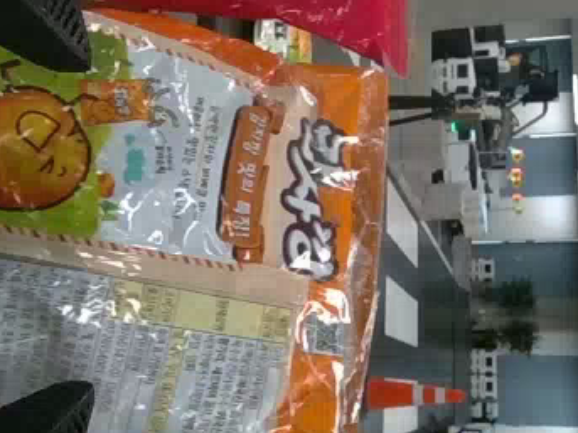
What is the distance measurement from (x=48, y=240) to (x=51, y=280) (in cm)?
1.2

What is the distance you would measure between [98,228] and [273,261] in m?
0.056

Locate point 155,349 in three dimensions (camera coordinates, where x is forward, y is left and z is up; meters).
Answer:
(0.204, 0.040, -0.040)

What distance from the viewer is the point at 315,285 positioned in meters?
0.229

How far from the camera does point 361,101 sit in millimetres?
255

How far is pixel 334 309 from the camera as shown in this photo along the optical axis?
0.233m

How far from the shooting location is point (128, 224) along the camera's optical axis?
0.204 metres

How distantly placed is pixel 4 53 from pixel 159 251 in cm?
7.3

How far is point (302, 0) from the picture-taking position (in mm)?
259

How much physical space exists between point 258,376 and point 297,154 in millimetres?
76

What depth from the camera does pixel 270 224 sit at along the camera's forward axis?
22.2 centimetres

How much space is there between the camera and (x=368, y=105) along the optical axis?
10.11 inches

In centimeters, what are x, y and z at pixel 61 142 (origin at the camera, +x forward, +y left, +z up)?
(20.1, 6.6, 2.2)

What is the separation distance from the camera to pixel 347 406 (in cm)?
23.5

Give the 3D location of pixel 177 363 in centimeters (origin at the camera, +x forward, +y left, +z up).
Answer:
(20.6, 3.4, -4.5)

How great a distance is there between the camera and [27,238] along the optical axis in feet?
0.640

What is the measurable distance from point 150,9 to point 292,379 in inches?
5.89
